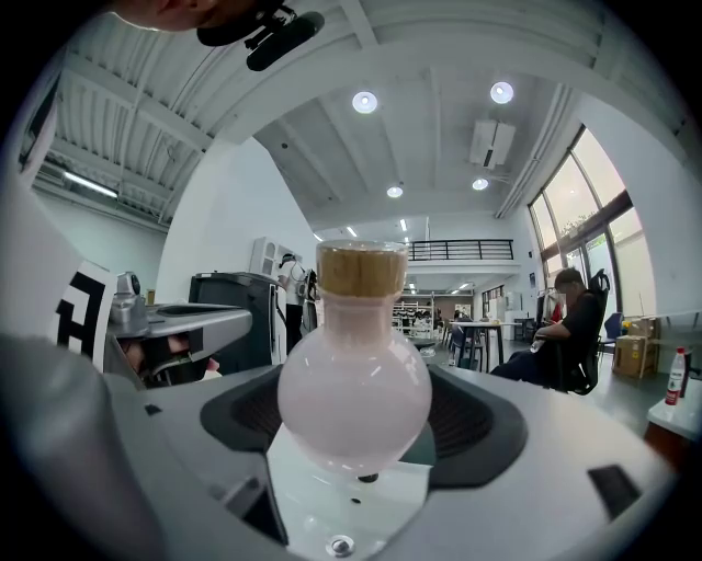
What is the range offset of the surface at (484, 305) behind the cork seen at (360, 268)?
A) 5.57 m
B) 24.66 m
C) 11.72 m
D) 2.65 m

A) 5.57 m

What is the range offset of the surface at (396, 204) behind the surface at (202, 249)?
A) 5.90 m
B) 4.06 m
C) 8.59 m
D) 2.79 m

B) 4.06 m

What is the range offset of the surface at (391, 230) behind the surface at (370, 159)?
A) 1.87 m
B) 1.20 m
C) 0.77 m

A) 1.87 m

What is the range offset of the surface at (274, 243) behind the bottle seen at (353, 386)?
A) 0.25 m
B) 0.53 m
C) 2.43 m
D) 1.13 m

C) 2.43 m

